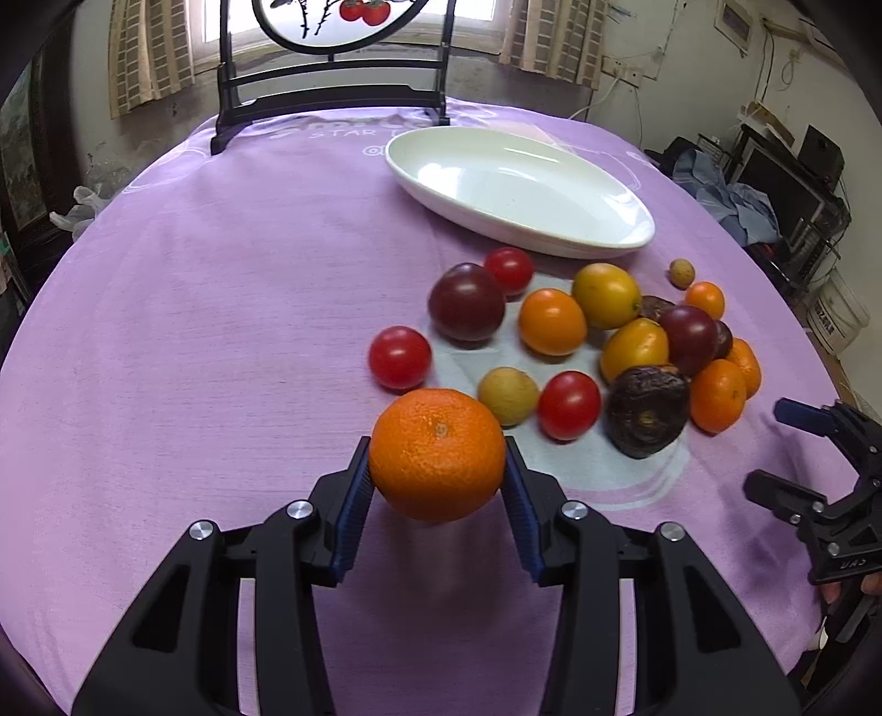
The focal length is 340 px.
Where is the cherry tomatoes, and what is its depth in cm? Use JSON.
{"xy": [399, 357], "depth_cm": 14.0}
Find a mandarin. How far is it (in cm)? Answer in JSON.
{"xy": [437, 454], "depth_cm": 9.2}
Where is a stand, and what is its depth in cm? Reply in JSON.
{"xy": [330, 93], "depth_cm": 38.2}
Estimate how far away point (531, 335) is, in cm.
16.5
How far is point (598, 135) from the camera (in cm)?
50.5
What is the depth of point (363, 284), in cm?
19.4
